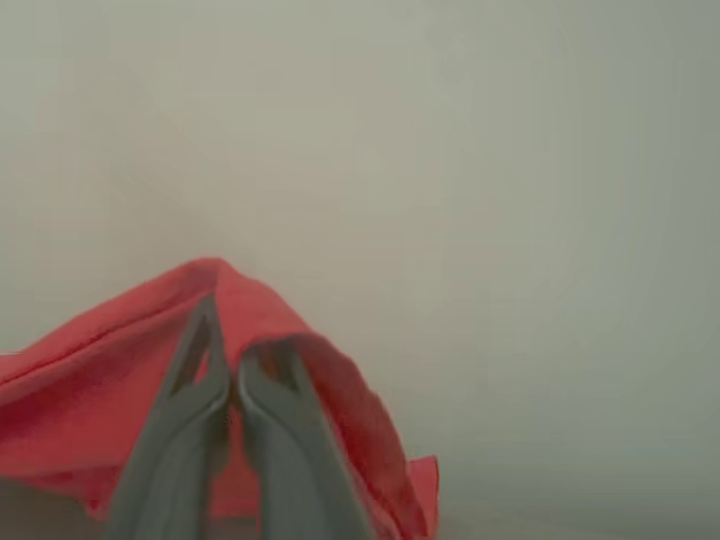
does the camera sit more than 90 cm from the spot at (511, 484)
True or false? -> false
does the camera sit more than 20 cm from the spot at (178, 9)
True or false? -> true
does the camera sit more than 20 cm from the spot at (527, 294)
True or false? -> true
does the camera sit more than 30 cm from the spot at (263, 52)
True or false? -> true
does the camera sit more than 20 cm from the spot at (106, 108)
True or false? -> true
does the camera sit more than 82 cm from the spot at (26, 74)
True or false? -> false
